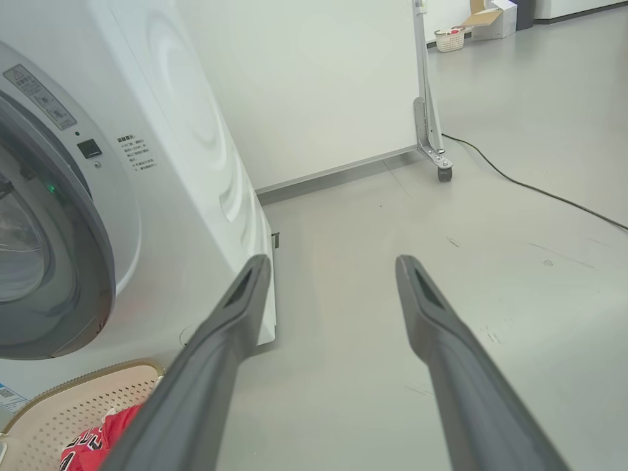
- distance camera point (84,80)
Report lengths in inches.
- ~15.2 in.
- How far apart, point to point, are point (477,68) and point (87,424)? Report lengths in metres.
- ~2.594 m.
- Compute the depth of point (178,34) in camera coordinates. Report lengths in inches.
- ~27.1 in.
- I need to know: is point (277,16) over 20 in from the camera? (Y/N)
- Y.
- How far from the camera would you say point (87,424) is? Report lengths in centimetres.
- ~58.2 cm.
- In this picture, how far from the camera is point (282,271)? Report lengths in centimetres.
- ~92.7 cm.
